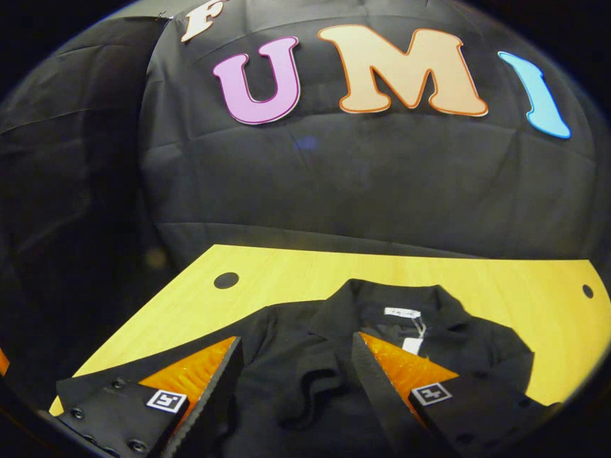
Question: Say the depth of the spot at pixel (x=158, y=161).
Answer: 0.834 m.

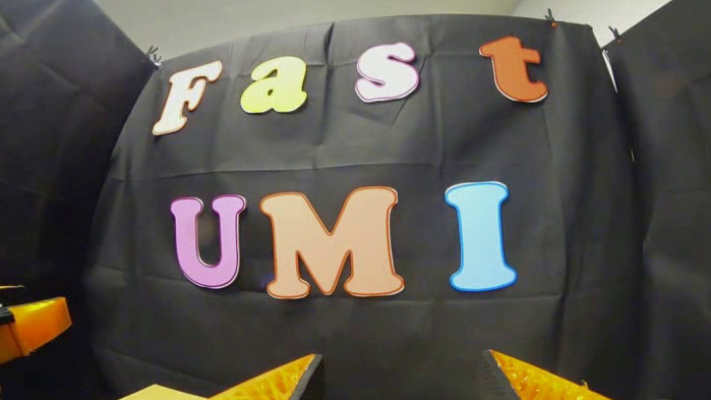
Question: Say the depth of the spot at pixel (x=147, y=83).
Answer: 0.993 m.

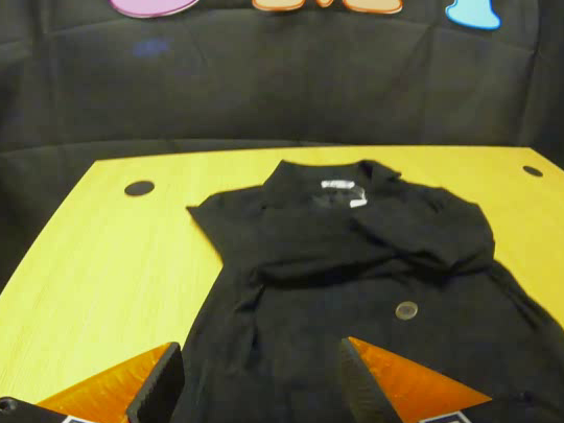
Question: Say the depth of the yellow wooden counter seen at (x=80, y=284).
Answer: 0.311 m.

